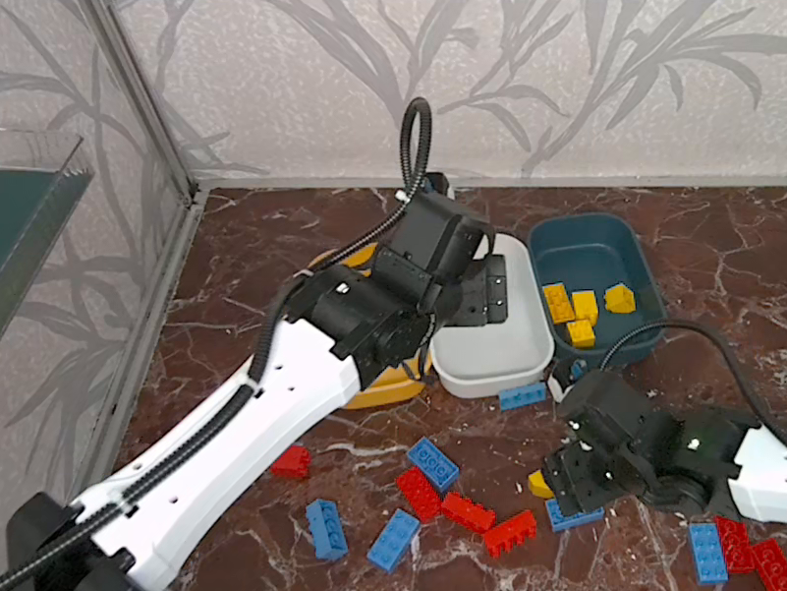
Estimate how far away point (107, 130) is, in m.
1.05
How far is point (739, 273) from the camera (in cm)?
111.4
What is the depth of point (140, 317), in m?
1.12
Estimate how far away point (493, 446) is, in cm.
93.1
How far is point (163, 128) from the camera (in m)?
1.15
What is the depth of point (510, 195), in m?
1.22
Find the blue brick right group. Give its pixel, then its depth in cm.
(707, 549), 83.9 cm
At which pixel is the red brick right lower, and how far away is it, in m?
(780, 579), 0.813 m
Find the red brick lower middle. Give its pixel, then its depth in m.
(509, 536), 0.839 m
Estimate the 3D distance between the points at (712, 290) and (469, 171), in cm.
44.3
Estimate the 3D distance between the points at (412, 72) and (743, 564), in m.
0.81
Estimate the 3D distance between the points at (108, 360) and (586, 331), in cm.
69.0
